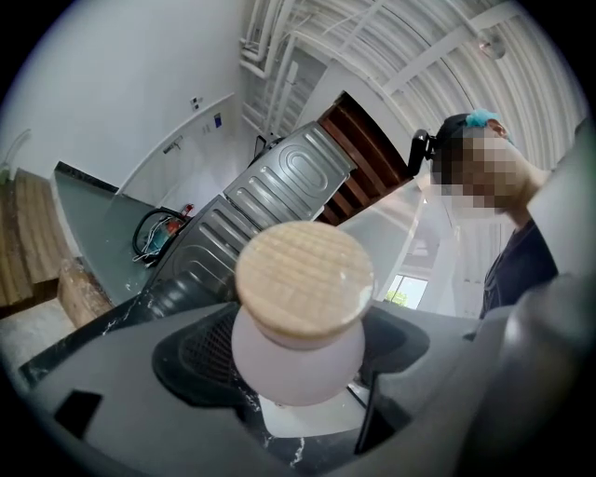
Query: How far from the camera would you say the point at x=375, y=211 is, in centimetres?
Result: It's about 183.0 cm away.
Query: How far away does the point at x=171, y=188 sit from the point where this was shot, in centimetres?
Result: Around 188.3 cm.
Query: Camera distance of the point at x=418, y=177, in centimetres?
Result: Roughly 118.0 cm.
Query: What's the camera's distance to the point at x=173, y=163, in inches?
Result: Estimated at 61.3 in.
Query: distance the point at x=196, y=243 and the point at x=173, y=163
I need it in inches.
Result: I'd say 77.9 in.
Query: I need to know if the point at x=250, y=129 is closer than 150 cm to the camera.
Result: nope
